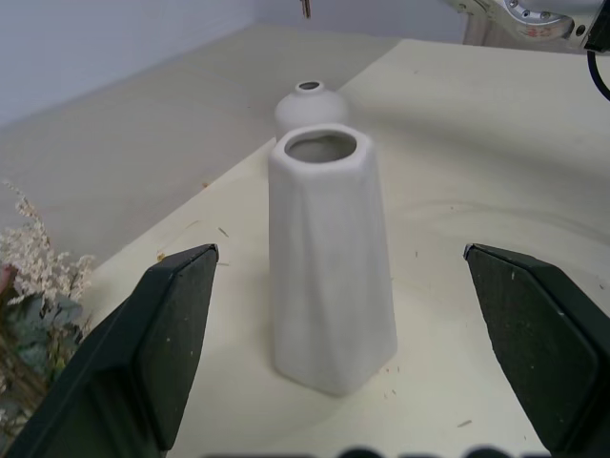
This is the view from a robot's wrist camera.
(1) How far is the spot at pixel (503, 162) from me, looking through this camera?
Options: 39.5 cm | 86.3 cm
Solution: 39.5 cm
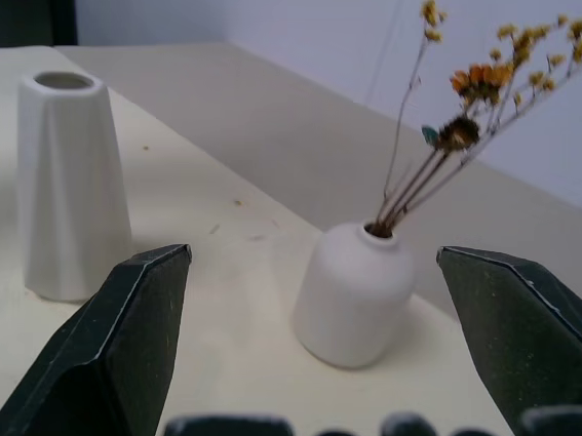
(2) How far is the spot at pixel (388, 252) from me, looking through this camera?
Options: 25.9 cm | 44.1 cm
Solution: 25.9 cm
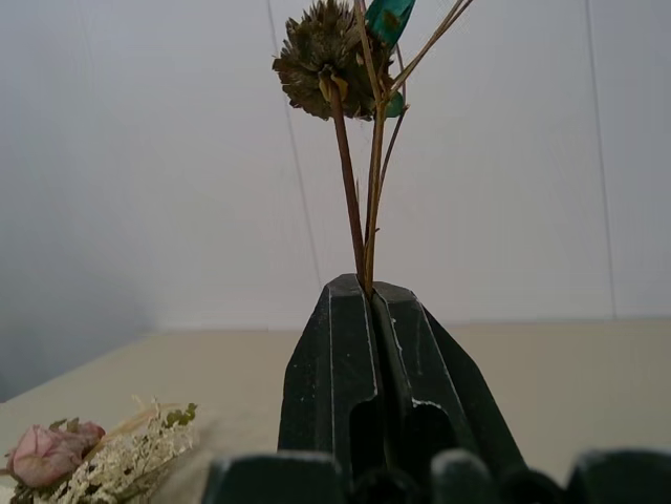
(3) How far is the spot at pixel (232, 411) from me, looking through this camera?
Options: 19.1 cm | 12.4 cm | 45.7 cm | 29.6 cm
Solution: 45.7 cm
